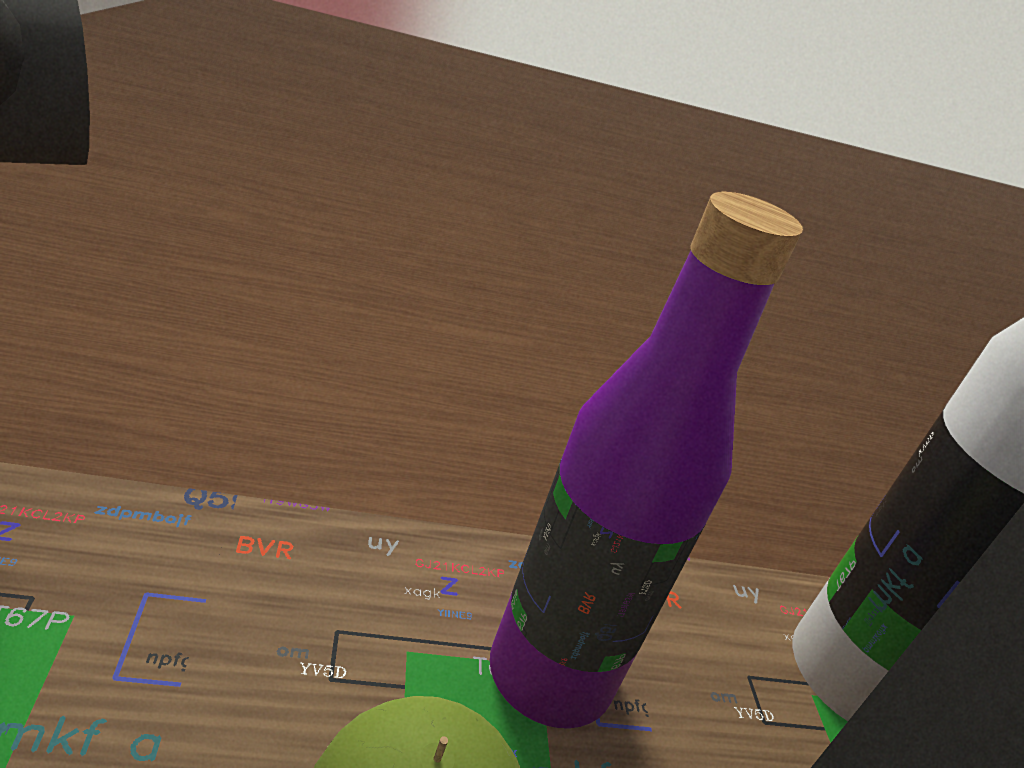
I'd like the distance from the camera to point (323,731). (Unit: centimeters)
33
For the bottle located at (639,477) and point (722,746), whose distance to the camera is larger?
point (722,746)
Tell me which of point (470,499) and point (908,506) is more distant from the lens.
point (470,499)
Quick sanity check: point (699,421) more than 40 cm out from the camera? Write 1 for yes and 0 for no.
0
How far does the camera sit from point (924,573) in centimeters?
36
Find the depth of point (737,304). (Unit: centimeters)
26
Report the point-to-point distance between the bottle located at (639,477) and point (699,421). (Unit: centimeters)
3
